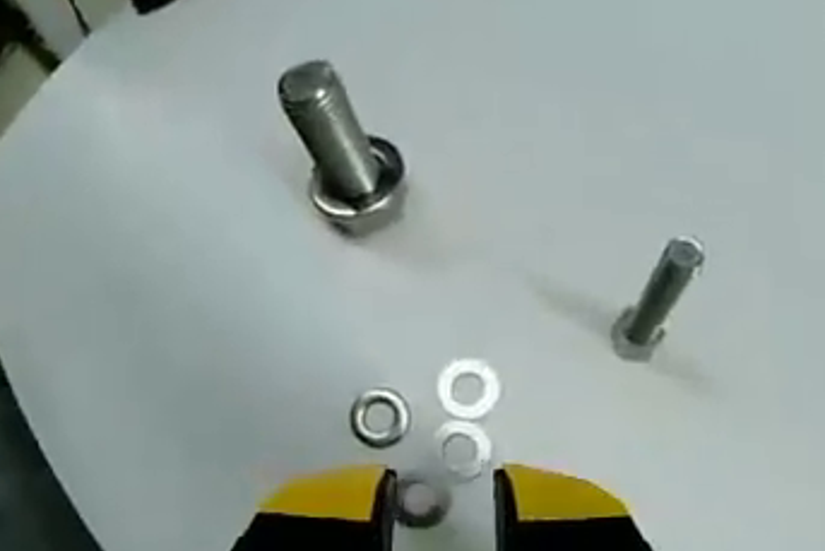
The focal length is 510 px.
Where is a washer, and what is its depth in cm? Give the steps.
Position in the image: (467, 366)
Edges: (438, 389), (499, 389)
Size in the image = 499 − 438 = 61 px
Real size ≈ 1.9 cm
Depth = focal length × real size ÷ size in the image = 510 × 1.9 ÷ 61 = 15.9 cm
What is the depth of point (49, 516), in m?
0.156
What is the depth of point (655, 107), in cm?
19.5
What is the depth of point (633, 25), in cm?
22.1
